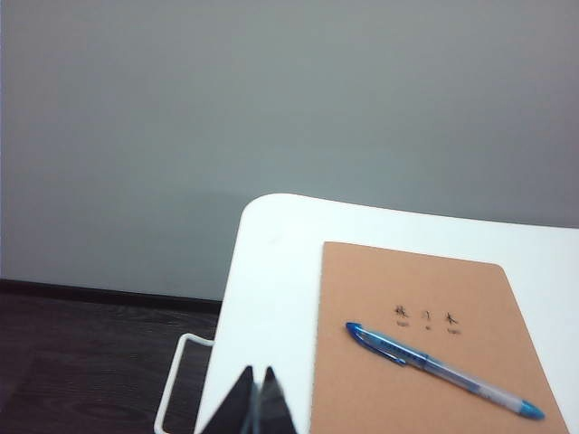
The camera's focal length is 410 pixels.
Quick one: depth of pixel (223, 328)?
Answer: 33.5 cm.
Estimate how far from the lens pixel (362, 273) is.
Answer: 39.4 cm.
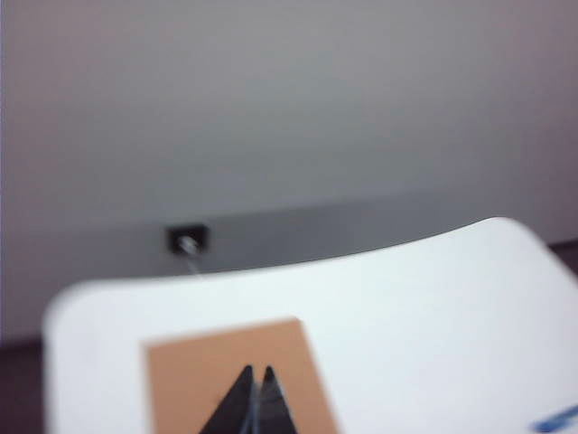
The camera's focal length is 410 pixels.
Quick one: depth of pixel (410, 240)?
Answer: 132.4 cm.
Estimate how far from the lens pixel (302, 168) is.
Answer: 93.1 cm.
